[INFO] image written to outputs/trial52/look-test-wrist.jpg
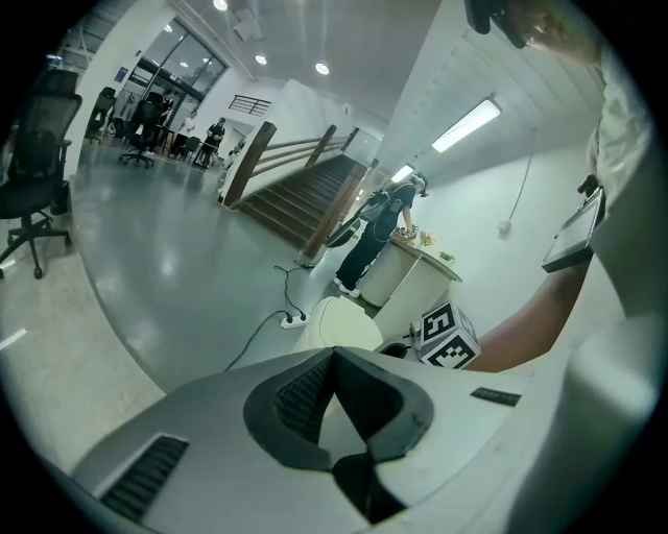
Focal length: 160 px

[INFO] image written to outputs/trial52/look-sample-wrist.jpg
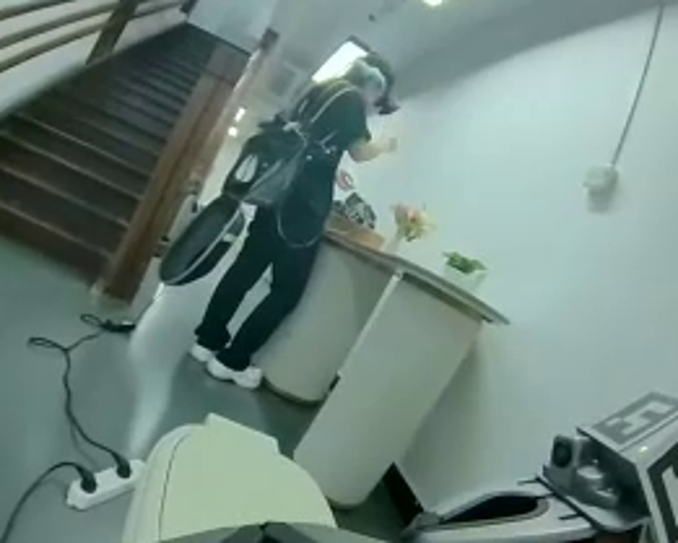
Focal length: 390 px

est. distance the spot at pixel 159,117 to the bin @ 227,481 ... 336.2 centimetres
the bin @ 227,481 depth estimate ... 37.1 centimetres
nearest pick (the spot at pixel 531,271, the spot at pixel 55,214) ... The spot at pixel 531,271
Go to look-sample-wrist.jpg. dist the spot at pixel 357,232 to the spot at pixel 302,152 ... 43.9 centimetres
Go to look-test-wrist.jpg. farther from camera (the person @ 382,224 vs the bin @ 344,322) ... The person
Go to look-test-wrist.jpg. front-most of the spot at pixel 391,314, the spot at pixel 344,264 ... The spot at pixel 391,314
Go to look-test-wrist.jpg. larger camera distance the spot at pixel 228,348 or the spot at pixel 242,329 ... The spot at pixel 242,329
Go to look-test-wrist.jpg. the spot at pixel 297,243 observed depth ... 219.0 centimetres
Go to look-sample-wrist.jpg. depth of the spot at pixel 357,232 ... 175.6 centimetres
